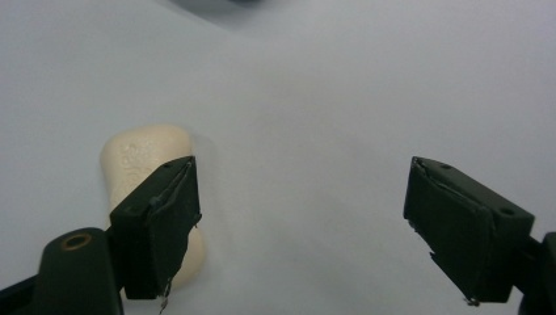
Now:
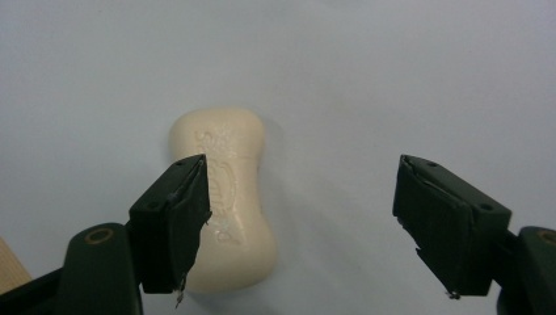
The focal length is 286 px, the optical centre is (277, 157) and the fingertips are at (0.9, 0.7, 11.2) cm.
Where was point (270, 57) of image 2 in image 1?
[201, 84]
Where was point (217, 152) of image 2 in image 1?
[140, 160]
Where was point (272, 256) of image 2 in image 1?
[199, 258]
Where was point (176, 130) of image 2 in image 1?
[106, 149]
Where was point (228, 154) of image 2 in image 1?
[151, 160]
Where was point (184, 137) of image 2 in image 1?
[112, 152]
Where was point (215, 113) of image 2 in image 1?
[142, 129]
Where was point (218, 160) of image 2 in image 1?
[141, 167]
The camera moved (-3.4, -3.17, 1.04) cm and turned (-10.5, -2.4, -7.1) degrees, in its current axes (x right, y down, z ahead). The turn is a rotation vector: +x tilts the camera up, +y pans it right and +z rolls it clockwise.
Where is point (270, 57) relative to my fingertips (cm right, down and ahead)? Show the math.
In image 1: (201, 84)
Lens distortion: small
Without the rotation = (201, 84) rotated by (10.5, 2.4, 7.1) degrees = (222, 17)
Parallax in x = 222 − 270 = -48 px
Pixels from centre = 222 − 277 = -55 px
Depth = (focal length × move right − pixels from centre × move ahead) / parallax = (286 × (-3.4) − (-55) × 1.04) / (-48) = (-972.4 − (-57.2)) / (-48) = -915.2 / (-48) = 19.1 cm
Right of the camera = (x − centre x) × depth / focal length = (270 − 277) × 19.1 / 286 = -0.5 cm
Down from the camera = (y − centre y) × depth / focal length = (57 − 157) × 19.1 / 286 = -6.7 cm
From the fingertips = (right, down, depth) − fingertips = (-0.5, -6.7, 19.1) − (0.9, 0.7, 11.2) = (-1.4, -7.4, 7.9) cm
Between the fingers? no
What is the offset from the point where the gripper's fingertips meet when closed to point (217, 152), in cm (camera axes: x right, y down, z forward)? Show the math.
In image 1: (140, 160)
Lens distortion: small
Without the rotation = (140, 160) rotated by (10.5, 2.4, 7.1) degrees = (156, 91)
Parallax in x = 156 − 217 = -61 px
Pixels from centre = 156 − 277 = -121 px
Depth = (focal length × move right − pixels from centre × move ahead) / parallax = (286 × (-3.4) − (-121) × 1.04) / (-61) = (-972.4 − (-125.84)) / (-61) = -846.56 / (-61) = 13.9 cm
Right of the camera = (x − centre x) × depth / focal length = (217 − 277) × 13.9 / 286 = -2.9 cm
Down from the camera = (y − centre y) × depth / focal length = (152 − 157) × 13.9 / 286 = -0.2 cm
From the fingertips = (right, down, depth) − fingertips = (-2.9, -0.2, 13.9) − (0.9, 0.7, 11.2) = (-3.8, -0.9, 2.7) cm
Between the fingers? no
